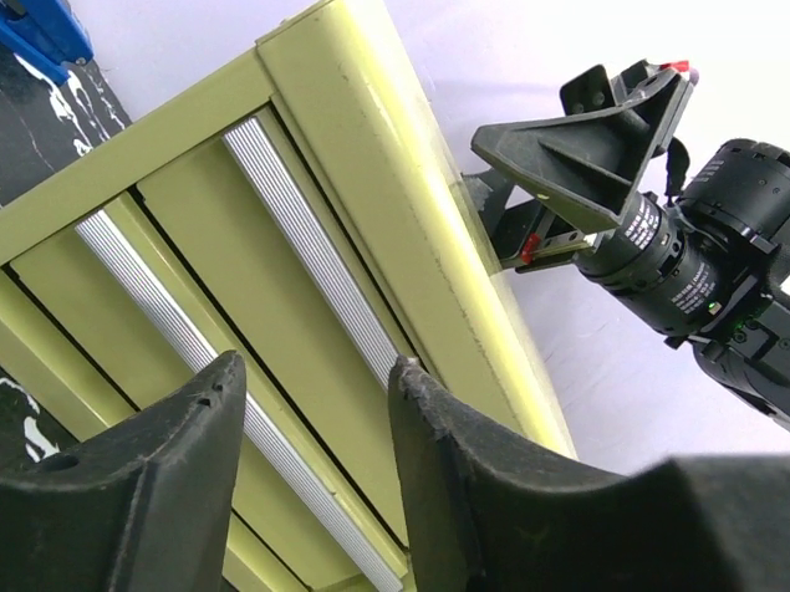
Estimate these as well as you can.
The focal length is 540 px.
> The blue stapler near (31, 23): left or right of the hand? Answer in JSON.
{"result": "left"}
> Distance the end effector must still advance to draw level with the blue stapler near (31, 23)? In cm, please. A rough figure will do. Answer in JSON.
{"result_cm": 25}
